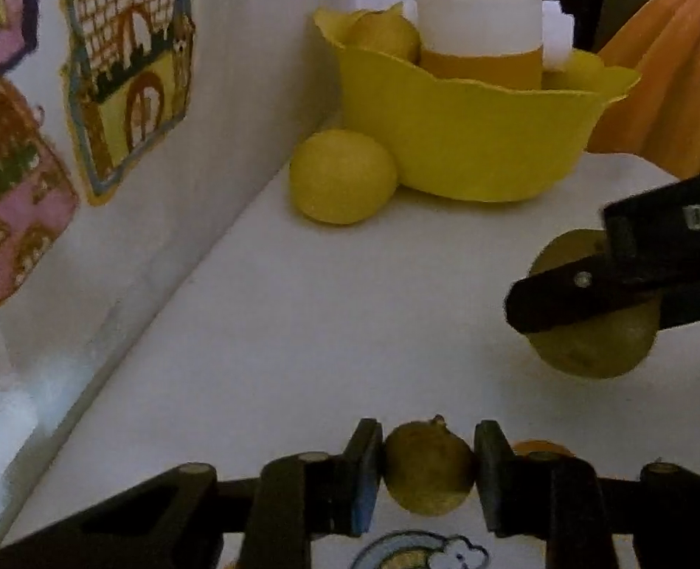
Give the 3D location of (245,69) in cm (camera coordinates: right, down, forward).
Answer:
(-5.7, -11.2, 26.9)

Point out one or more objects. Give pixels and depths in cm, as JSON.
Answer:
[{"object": "white-and-orange cup", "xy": [482, 26], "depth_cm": 28.8}, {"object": "small kiwi", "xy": [428, 471], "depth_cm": 13.1}, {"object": "yellow bowl", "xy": [467, 137], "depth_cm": 29.2}, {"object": "white table", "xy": [348, 322], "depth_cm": 25.8}, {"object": "lemon", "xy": [341, 176], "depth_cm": 29.5}, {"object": "larger kiwi", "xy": [596, 340], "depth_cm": 17.0}]

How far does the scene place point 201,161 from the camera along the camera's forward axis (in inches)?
9.82

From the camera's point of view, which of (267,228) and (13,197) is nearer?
(13,197)

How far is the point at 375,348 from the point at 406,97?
0.139 m

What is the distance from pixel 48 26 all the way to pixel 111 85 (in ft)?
0.126

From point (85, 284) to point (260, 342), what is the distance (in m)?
0.088

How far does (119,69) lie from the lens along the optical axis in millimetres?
169

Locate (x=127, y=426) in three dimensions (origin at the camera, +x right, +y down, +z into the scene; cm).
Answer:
(-8.9, 5.5, 19.8)

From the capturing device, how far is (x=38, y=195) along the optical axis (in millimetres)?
144

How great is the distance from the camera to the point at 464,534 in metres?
0.175

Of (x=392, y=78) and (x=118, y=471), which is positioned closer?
(x=118, y=471)

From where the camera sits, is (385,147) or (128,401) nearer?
(128,401)

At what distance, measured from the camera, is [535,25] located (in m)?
0.297

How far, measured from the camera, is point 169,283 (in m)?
0.252

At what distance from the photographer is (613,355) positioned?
17.1cm

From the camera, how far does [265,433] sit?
20.5 cm

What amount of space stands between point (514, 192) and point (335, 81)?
0.581 feet
